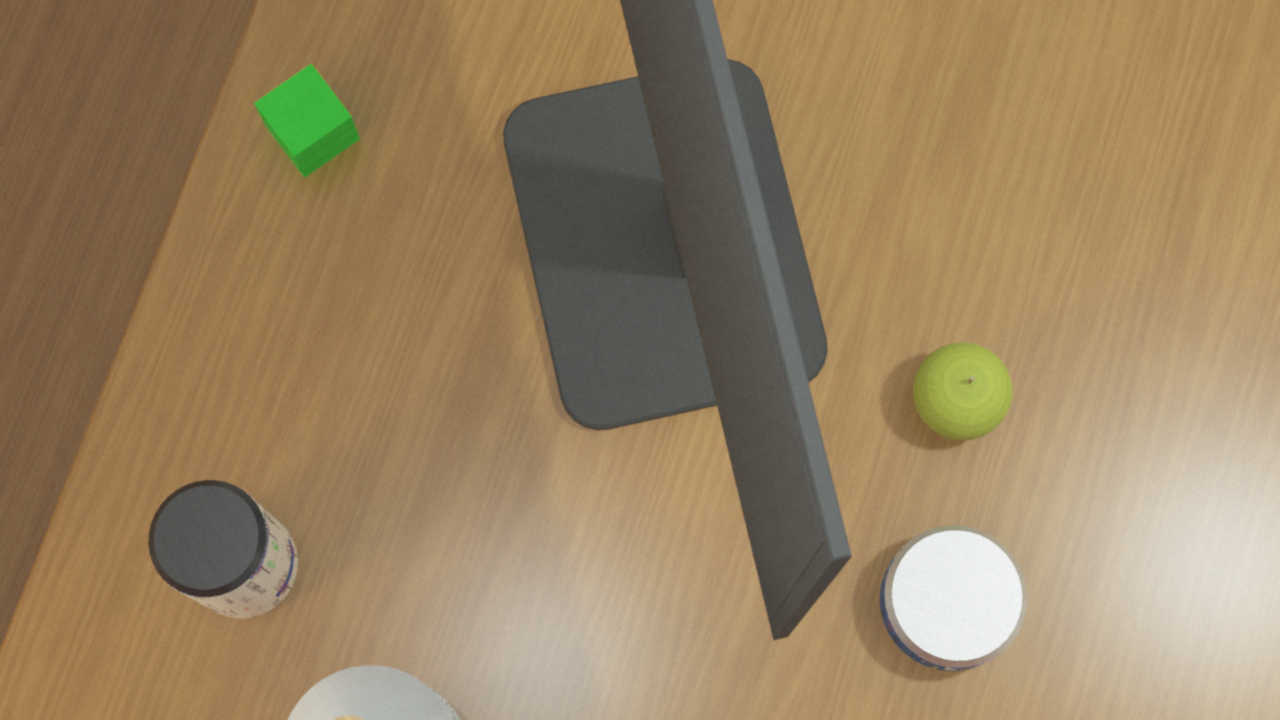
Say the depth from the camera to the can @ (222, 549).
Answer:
1.17 metres
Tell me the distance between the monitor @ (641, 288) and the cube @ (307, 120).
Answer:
0.23 metres
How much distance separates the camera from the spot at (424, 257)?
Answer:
1.33 metres
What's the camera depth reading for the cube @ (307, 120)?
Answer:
1.31 metres
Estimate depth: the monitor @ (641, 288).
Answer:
1.32 metres
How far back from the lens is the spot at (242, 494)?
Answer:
1.18 metres
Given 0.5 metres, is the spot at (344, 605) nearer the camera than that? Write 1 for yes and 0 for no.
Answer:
0
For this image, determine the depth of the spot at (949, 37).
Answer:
1.37 metres
